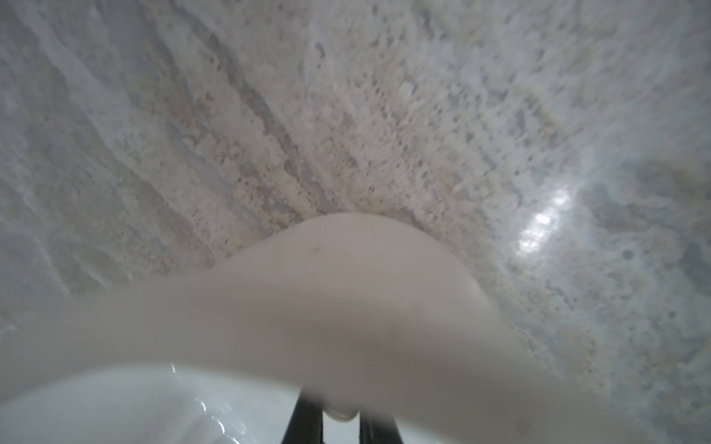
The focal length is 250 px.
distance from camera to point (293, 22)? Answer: 2.6in
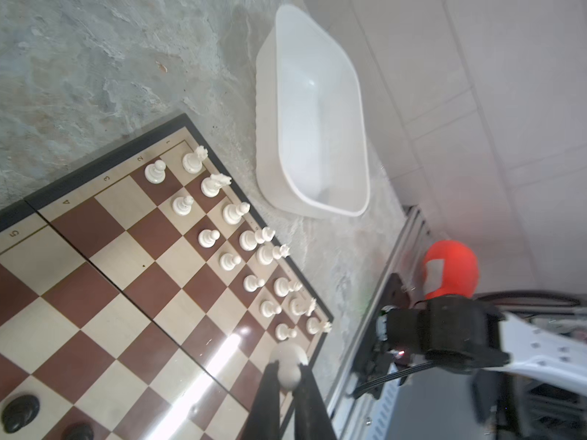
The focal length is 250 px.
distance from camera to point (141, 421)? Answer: 6.6in
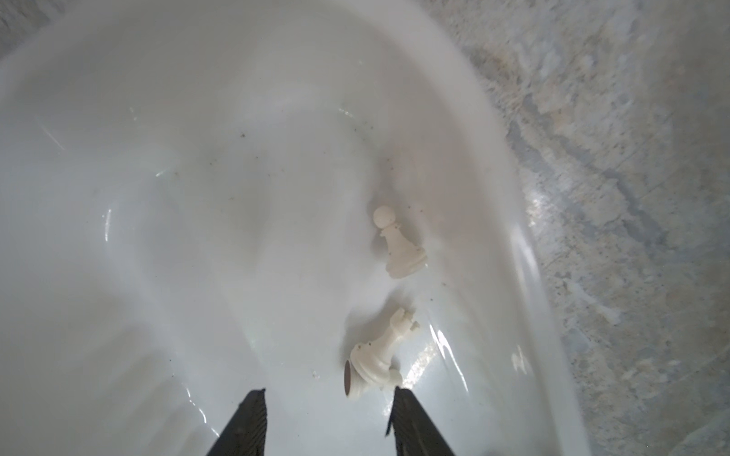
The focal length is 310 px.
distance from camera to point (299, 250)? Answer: 4.9in
